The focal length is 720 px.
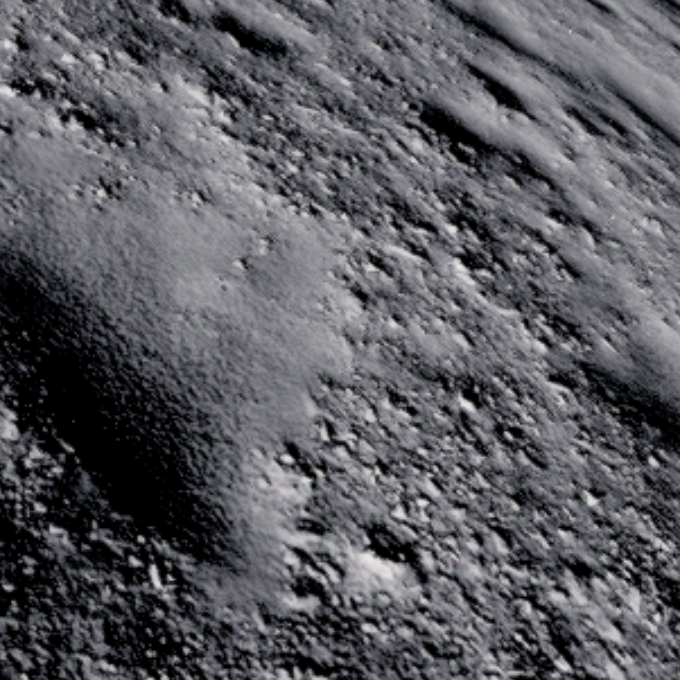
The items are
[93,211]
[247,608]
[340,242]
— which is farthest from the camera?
[340,242]

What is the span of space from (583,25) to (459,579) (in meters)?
6.94

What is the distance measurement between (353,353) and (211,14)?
8.17 feet

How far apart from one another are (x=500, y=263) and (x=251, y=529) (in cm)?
210

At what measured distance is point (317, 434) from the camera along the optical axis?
2495mm

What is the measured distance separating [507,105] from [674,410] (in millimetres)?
2723

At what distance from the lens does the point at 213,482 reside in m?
2.23

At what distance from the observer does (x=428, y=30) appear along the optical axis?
548 centimetres

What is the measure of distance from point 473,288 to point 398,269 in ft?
1.33

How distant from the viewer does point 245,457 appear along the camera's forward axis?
7.64ft

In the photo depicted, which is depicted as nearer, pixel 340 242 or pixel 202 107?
pixel 340 242

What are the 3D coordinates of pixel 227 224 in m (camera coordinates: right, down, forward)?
(-0.45, -0.48, 3.04)

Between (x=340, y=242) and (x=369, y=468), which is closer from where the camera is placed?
(x=369, y=468)

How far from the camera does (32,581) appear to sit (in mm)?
1874

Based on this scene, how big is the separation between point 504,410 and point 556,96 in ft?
12.3

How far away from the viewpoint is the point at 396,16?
5390mm

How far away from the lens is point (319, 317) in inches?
114

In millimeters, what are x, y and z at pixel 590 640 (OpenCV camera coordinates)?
(844, 1003, 2349)

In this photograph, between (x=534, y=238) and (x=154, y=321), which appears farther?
(x=534, y=238)

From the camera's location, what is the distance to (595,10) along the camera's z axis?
8.04m

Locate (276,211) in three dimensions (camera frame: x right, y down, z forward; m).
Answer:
(-0.26, -0.57, 3.24)

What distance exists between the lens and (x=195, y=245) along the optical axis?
2890 millimetres

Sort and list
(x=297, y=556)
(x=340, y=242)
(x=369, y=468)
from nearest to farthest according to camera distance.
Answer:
1. (x=297, y=556)
2. (x=369, y=468)
3. (x=340, y=242)
